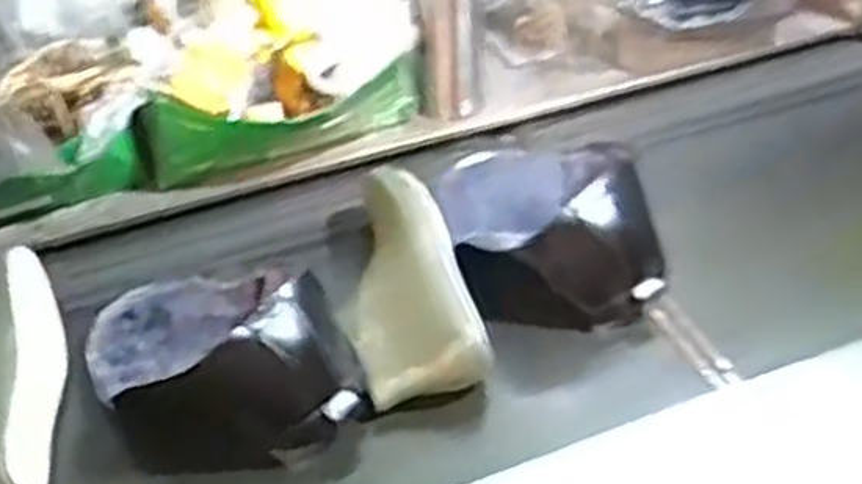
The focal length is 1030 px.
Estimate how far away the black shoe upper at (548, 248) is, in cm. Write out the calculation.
Edges: (451, 236), (657, 236)
Physical span: about 21.5 cm
Apparent span = 657 - 451 = 206 px
Distance from the camera = focal length * physical span / apparent span = 1030 * 21.5 / 206 = 107.5 cm
